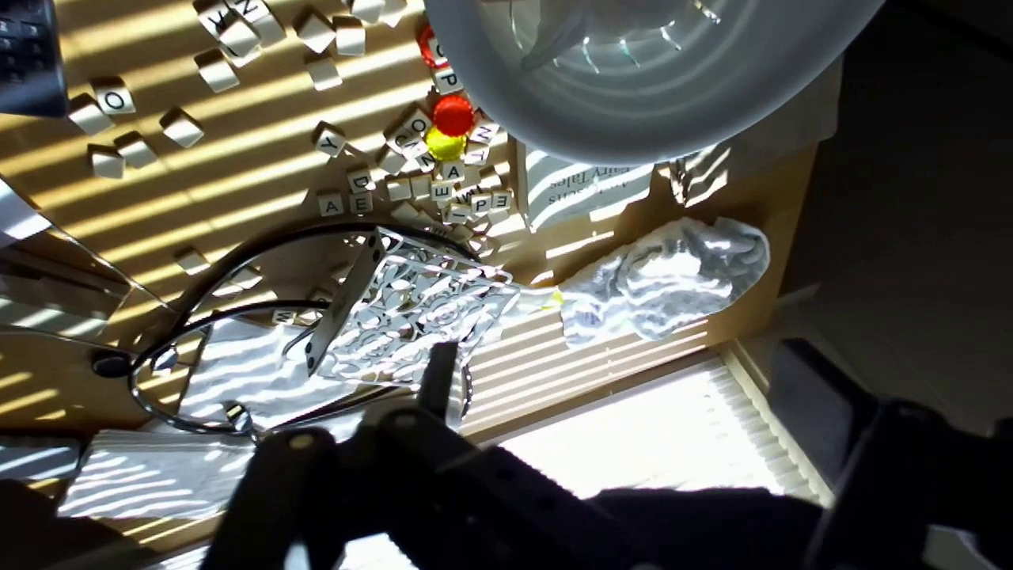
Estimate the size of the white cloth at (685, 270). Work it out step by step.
True size ≈ 25.9 cm
Edges: (563, 330), (762, 233)
Apparent size = √((762 − 563)² + (330 − 233)²) = 221 px
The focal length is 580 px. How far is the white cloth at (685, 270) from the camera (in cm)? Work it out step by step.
Distance from the camera = focal length × true size / apparent size = 580 × 25.9 / 221 = 68.0 cm
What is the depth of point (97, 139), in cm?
39.9
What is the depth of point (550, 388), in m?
0.822
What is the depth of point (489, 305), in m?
0.614
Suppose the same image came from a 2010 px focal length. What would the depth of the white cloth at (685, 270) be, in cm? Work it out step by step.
Distance from the camera = focal length × true size / apparent size = 2010 × 25.9 / 221 = 235.6 cm
